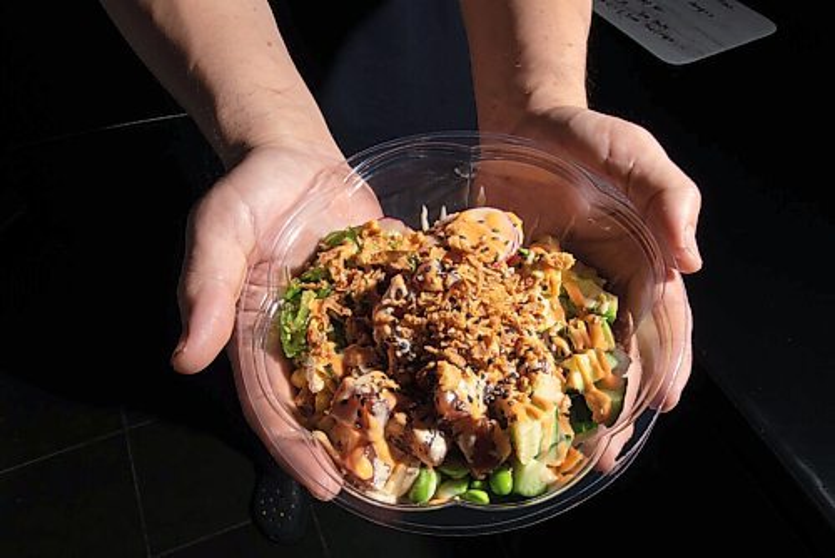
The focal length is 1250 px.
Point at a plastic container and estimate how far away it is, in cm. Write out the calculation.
Location: (460, 189)
Edges: (239, 353), (663, 256)
Size in pixels = √((663 − 239)² + (353 − 256)²) = 435 px
Real size ≈ 18.3 cm
Distance from the camera = focal length × real size / size in pixels = 1250 × 18.3 / 435 = 52.6 cm
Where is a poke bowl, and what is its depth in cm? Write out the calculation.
Location: (456, 336)
Edges: (239, 366), (663, 306)
Size in pixels = √((663 − 239)² + (366 − 306)²) = 428 px
Real size ≈ 16.6 cm
Distance from the camera = focal length × real size / size in pixels = 1250 × 16.6 / 428 = 48.5 cm
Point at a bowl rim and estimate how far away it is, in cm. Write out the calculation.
Location: (475, 151)
Edges: (421, 134), (508, 528)
Size in pixels = √((508 − 421)² + (528 − 134)²) = 403 px
Real size ≈ 17.7 cm
Distance from the camera = focal length × real size / size in pixels = 1250 × 17.7 / 403 = 54.9 cm
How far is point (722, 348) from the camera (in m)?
0.57
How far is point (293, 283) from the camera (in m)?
0.52
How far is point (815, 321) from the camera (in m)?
0.58
